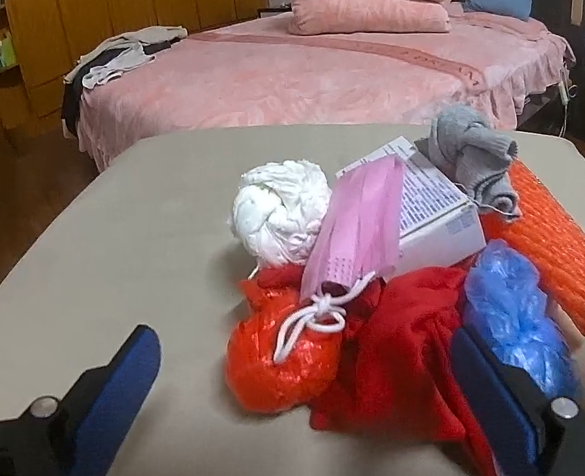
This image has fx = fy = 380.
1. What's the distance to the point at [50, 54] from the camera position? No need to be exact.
I'd estimate 86 in.
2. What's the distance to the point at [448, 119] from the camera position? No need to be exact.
I'd estimate 7 in.
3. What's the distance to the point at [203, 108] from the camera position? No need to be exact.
I'd estimate 26 in.
